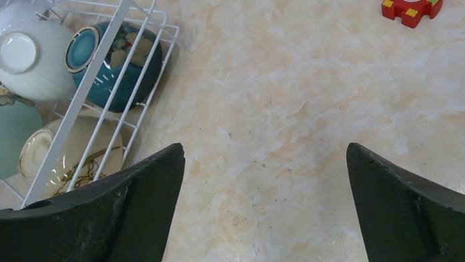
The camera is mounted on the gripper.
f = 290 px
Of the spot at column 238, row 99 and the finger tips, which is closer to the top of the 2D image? The spot at column 238, row 99
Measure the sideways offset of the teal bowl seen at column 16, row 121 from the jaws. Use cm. Left by 33.3 centimetres
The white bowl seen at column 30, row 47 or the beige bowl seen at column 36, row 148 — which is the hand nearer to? The beige bowl
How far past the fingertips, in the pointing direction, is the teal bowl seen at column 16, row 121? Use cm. 14.9 centimetres
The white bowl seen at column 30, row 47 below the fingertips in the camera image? No
